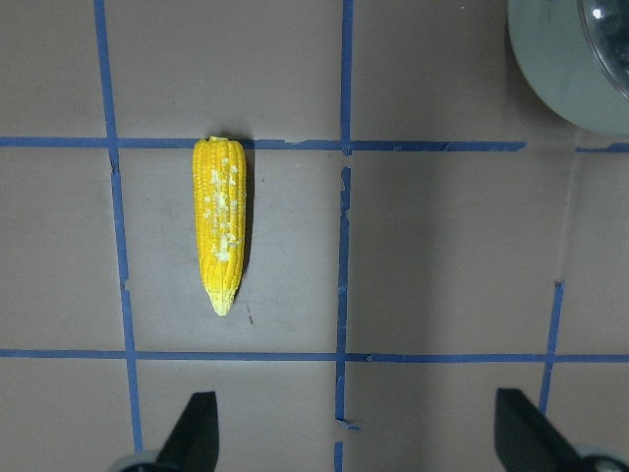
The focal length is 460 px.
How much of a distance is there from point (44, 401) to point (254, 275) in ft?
0.995

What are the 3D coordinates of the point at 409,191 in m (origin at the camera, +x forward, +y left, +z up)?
(0.485, -0.091, 0.046)

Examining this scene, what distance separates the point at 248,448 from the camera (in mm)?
563

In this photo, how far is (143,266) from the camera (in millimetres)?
506

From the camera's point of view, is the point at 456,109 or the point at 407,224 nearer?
the point at 456,109

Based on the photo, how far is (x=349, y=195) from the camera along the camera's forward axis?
48.6 centimetres

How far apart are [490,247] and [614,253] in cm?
13.7

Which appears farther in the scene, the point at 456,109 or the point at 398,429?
the point at 398,429

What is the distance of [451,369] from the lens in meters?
0.537

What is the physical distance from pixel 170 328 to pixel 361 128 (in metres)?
0.308

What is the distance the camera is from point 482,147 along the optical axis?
1.550 ft

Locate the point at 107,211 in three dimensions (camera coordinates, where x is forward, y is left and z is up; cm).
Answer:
(49.0, 22.9, 2.5)

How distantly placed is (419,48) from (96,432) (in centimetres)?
57.3

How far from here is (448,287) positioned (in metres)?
0.512

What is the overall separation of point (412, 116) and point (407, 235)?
0.409 feet

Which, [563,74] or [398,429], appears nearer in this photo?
[563,74]

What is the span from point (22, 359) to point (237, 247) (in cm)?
30.7

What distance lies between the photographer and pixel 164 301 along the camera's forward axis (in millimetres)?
516

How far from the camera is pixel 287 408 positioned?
54.9 cm

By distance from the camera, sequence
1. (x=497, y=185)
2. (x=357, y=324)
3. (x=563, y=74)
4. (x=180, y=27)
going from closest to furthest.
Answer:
(x=563, y=74) → (x=180, y=27) → (x=497, y=185) → (x=357, y=324)

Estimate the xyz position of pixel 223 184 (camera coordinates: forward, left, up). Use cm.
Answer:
(43.2, 9.3, 4.8)

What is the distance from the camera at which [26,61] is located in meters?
0.450

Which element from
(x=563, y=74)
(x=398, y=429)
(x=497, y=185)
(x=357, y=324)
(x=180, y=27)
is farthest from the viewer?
(x=398, y=429)
